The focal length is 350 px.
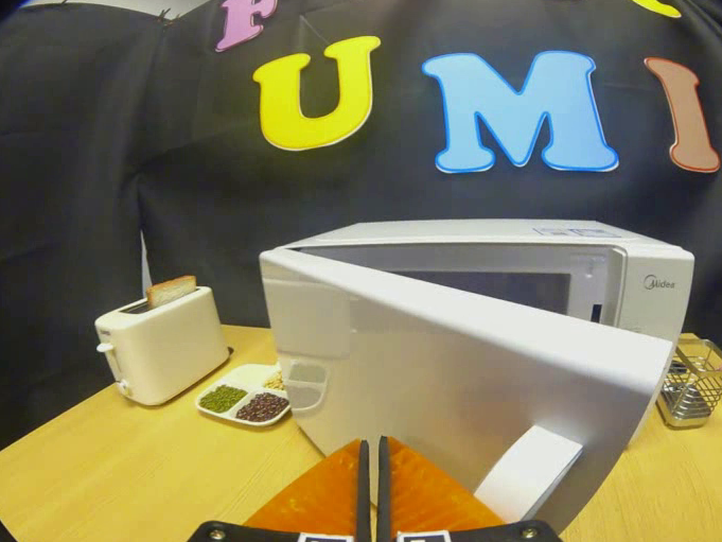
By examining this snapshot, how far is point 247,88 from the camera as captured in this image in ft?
2.33

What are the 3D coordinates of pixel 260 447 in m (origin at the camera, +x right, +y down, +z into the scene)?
(-0.123, 0.235, 0.350)

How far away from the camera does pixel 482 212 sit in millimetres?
607

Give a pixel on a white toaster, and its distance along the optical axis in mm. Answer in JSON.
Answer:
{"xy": [161, 345], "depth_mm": 464}

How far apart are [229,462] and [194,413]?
0.15 meters

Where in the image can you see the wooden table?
(112, 493)

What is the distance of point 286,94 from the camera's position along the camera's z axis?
0.69m

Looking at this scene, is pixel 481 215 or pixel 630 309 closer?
pixel 630 309

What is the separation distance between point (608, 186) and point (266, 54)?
829 millimetres

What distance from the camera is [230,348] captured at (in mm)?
685

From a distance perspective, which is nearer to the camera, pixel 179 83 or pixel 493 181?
pixel 493 181

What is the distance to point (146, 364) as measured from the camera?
1.422ft

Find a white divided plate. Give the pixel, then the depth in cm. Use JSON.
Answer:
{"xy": [242, 400], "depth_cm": 45.3}

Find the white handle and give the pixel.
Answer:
(531, 472)

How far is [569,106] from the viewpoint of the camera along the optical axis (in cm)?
48.3

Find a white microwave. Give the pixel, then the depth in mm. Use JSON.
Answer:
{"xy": [600, 276], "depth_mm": 244}

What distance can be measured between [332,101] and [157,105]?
0.56 metres

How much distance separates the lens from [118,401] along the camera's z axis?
470 millimetres

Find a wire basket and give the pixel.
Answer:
[690,387]

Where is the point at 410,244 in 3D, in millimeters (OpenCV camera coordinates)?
(43, -27, 300)

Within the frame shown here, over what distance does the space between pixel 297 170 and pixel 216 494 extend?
0.68 metres

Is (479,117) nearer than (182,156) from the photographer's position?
Yes

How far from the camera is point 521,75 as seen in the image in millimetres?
506
